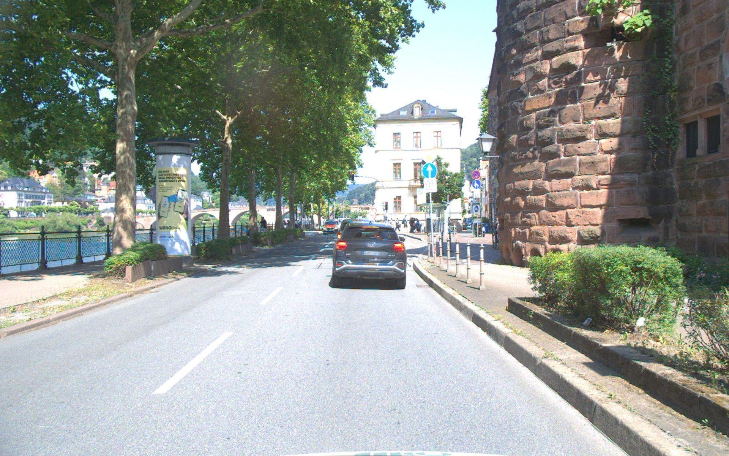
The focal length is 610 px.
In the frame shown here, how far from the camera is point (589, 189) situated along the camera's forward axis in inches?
610

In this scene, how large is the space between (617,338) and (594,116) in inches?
410

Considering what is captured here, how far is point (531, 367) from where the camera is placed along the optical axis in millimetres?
6742

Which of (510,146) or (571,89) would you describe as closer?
(571,89)

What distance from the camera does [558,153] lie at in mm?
16222

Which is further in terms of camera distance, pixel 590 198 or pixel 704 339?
pixel 590 198

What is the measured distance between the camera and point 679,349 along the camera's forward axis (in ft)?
18.6

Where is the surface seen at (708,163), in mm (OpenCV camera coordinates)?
(7544, -1288, 13693)

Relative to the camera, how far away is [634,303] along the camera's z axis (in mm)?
6557

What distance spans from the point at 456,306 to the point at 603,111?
23.5 feet

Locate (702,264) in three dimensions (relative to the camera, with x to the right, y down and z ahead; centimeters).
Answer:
(684, 79, 1263)

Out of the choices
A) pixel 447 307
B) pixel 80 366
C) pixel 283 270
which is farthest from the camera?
pixel 283 270

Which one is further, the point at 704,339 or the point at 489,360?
the point at 489,360

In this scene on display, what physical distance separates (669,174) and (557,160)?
2.72 m

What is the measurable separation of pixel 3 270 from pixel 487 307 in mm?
14117

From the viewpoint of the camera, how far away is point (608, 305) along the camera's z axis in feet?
21.7

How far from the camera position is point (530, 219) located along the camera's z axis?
17028mm

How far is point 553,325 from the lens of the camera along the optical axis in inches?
299

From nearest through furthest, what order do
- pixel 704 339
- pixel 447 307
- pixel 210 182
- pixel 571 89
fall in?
pixel 704 339 < pixel 447 307 < pixel 571 89 < pixel 210 182

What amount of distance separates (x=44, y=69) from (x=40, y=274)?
5872mm

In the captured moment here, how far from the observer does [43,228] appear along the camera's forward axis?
1918cm

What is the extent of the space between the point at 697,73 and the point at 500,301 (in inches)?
308

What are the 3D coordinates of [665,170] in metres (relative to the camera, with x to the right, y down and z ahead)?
(7.19, -1.25, 14.96)
